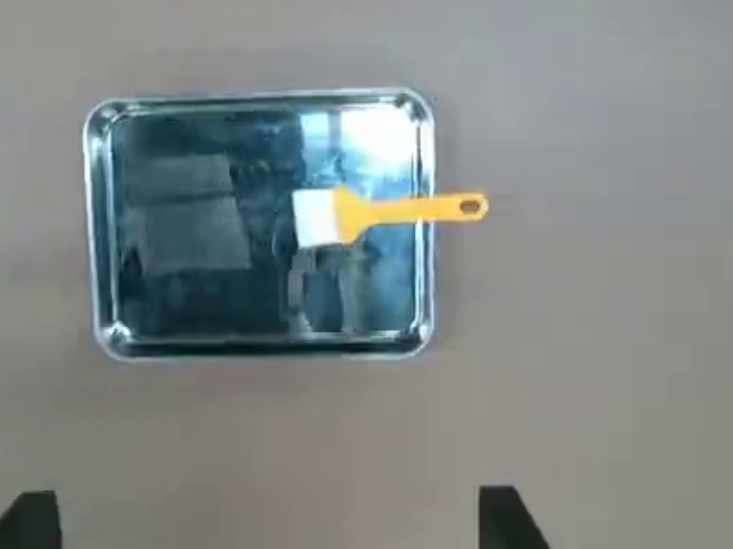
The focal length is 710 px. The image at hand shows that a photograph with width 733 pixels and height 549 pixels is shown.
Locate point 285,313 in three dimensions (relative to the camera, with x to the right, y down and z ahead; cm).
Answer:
(-6.5, 3.1, 56.9)

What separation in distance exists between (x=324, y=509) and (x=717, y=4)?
0.497 m

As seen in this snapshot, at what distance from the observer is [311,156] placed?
548mm

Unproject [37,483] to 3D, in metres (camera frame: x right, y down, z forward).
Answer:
(-0.277, 0.177, 0.586)

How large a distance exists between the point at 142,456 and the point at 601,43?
0.489 m

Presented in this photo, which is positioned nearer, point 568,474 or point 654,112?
point 654,112

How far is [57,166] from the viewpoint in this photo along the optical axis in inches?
21.46

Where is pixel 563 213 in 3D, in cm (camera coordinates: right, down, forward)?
(15.1, -4.7, 56.0)

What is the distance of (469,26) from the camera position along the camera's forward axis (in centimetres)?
53.6

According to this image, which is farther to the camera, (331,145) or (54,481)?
(54,481)

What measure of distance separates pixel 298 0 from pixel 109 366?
12.91 inches

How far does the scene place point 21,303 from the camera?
56.2 cm

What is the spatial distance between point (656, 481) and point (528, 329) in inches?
6.46

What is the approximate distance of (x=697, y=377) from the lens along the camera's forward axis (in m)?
0.582

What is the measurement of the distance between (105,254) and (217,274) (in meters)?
0.090

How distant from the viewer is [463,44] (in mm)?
539

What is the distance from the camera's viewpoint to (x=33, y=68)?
53.3 centimetres

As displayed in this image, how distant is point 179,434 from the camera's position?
58.2 cm

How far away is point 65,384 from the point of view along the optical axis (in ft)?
1.882

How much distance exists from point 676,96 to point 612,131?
0.175 feet
